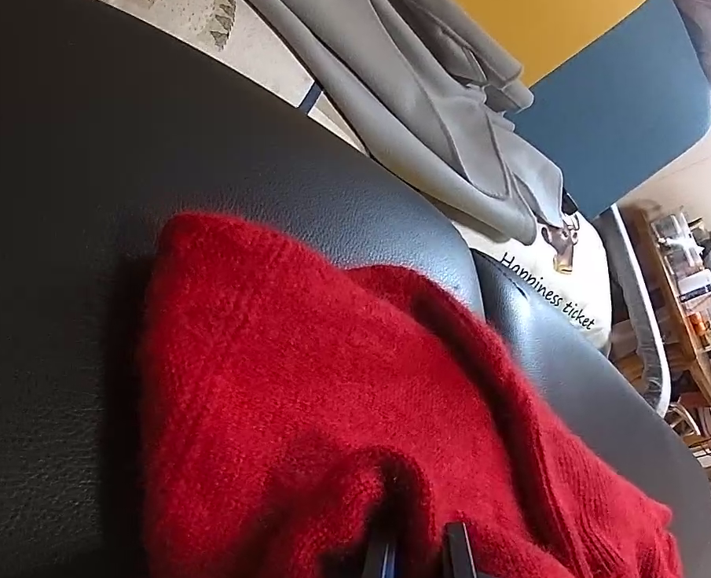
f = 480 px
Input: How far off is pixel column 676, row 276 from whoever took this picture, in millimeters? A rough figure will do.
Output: 1220 mm
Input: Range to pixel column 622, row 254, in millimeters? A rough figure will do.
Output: 911 mm
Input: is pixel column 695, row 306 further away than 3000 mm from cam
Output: No
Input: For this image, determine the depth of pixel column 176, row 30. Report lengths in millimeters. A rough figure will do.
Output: 366 mm
